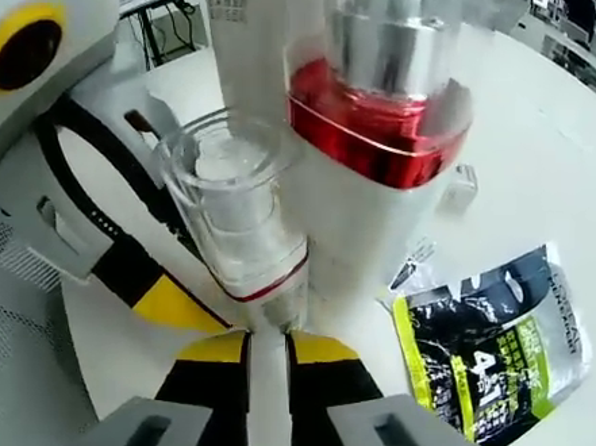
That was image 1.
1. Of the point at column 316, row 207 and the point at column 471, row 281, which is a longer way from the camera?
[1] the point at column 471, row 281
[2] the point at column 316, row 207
[1] the point at column 471, row 281
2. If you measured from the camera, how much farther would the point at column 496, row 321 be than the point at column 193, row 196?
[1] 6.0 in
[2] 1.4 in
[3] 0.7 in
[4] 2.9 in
[4] 2.9 in
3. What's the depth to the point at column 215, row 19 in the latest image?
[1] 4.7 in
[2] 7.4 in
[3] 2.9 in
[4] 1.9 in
[3] 2.9 in
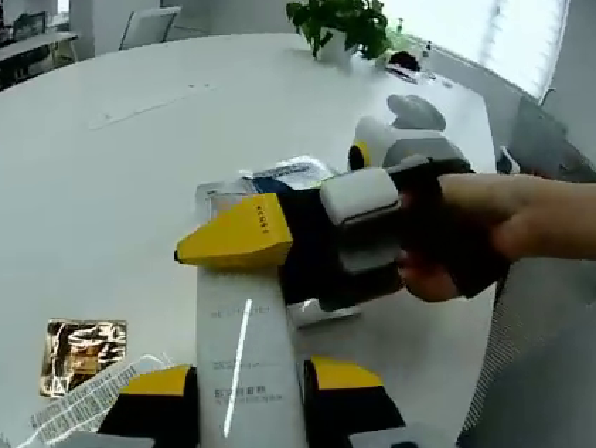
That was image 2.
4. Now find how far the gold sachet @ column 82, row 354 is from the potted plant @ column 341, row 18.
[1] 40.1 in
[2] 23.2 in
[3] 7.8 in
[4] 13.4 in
[1] 40.1 in
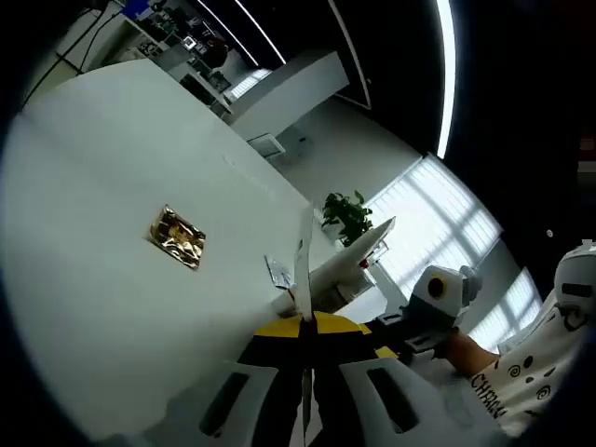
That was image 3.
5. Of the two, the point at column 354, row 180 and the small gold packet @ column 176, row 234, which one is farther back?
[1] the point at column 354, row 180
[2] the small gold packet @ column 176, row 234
[1] the point at column 354, row 180
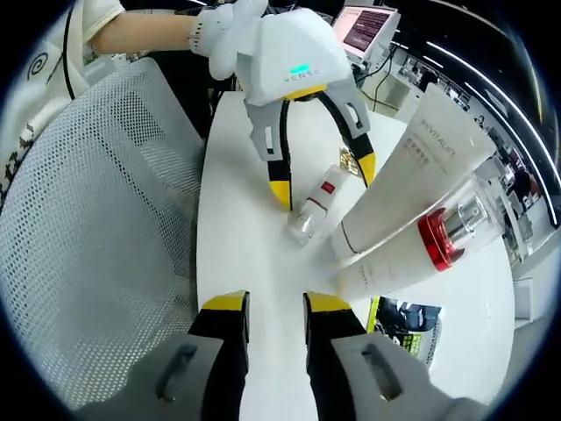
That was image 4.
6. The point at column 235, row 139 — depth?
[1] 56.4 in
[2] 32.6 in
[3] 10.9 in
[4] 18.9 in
[3] 10.9 in
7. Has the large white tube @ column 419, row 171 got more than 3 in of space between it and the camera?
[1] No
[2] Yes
[2] Yes
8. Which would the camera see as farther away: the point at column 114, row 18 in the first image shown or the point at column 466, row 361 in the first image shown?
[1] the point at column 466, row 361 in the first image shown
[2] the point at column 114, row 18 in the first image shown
[1] the point at column 466, row 361 in the first image shown
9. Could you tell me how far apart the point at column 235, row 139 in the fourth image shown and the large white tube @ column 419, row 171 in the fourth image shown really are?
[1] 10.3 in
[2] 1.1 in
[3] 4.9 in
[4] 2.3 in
[1] 10.3 in
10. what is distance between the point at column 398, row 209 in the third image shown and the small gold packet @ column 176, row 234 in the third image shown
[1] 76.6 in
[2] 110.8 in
[2] 110.8 in
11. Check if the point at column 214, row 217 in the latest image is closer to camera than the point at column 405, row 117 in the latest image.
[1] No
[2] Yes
[2] Yes
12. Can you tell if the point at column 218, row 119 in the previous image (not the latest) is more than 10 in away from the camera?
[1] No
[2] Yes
[2] Yes
